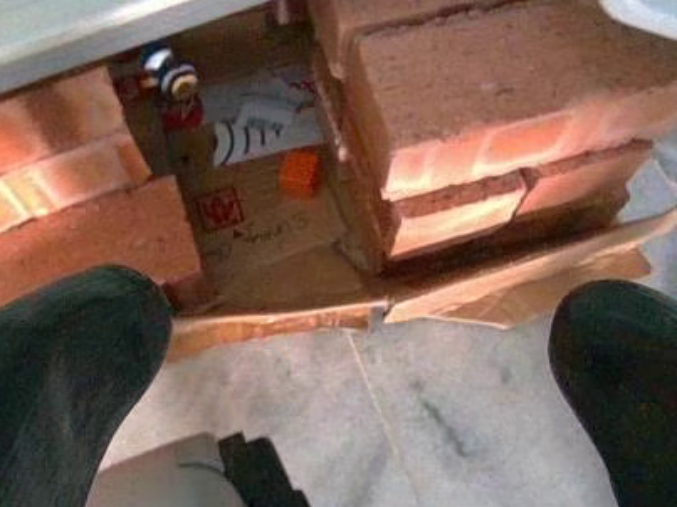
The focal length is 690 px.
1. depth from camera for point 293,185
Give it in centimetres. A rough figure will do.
~63 cm
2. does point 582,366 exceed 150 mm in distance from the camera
No
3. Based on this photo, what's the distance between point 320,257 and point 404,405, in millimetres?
~147 mm
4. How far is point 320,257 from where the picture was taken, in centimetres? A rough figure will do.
~61 cm
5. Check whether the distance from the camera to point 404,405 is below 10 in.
No
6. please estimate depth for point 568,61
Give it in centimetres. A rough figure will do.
~45 cm
